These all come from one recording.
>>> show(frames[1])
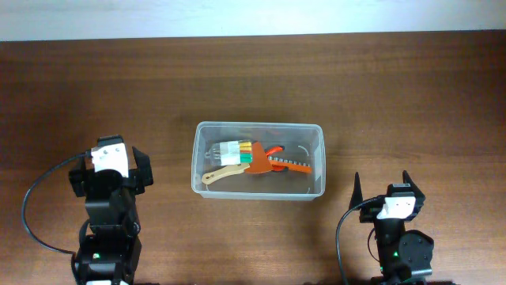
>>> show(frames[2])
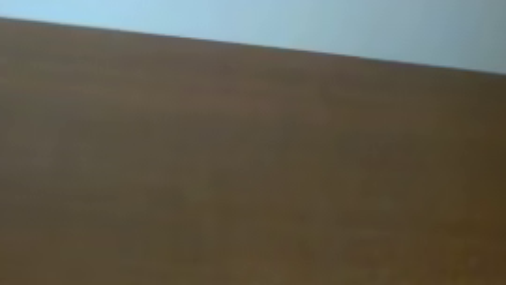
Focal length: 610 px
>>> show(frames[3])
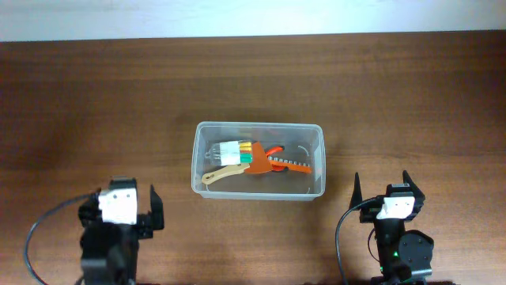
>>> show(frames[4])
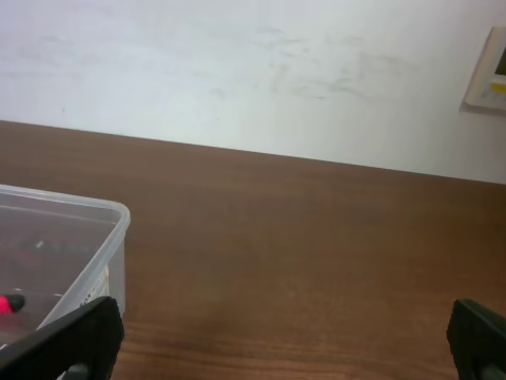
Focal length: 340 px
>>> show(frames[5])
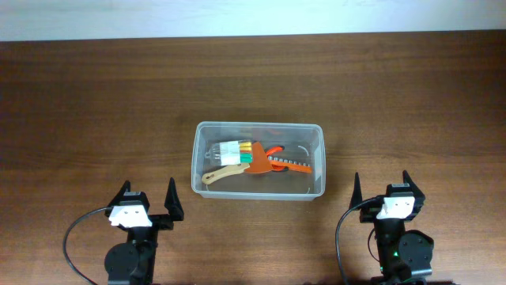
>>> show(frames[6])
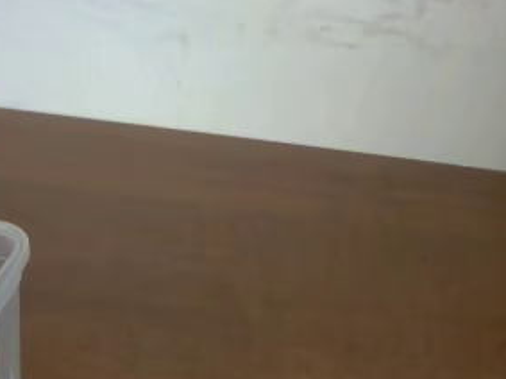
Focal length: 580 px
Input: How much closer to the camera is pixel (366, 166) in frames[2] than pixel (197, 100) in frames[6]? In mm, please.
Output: 146 mm
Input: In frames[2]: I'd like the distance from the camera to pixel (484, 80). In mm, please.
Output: 636 mm
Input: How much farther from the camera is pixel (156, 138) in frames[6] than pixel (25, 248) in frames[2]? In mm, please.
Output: 259 mm
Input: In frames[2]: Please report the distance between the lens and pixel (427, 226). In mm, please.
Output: 416 mm
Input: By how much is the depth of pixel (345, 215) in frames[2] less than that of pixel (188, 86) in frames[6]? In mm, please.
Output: 195 mm
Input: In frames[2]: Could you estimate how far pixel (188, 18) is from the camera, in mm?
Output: 608 mm
